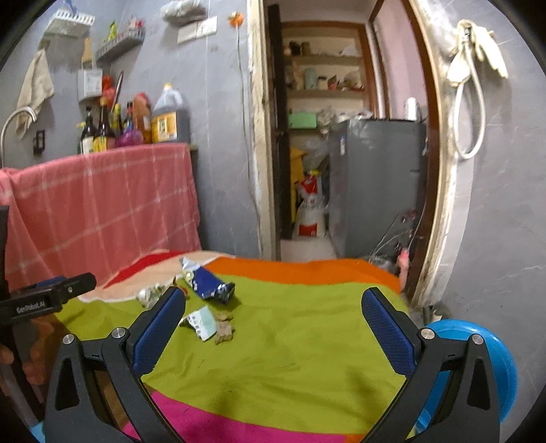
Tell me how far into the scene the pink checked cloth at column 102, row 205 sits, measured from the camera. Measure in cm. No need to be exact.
I'd estimate 31 centimeters.
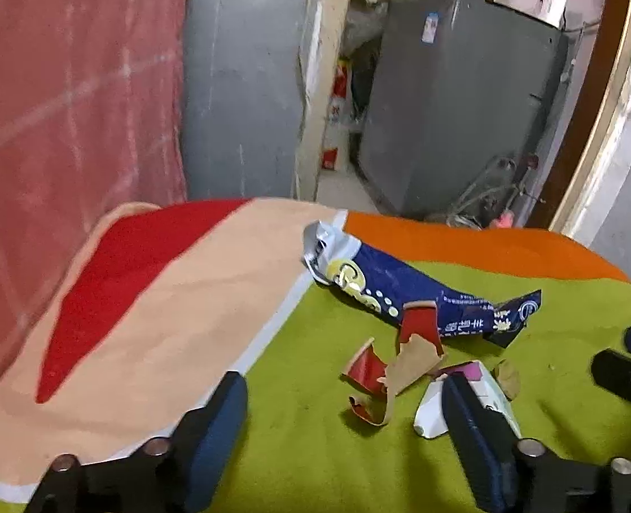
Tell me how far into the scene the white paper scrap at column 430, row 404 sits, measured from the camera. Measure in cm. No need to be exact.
I'd estimate 14 centimeters.
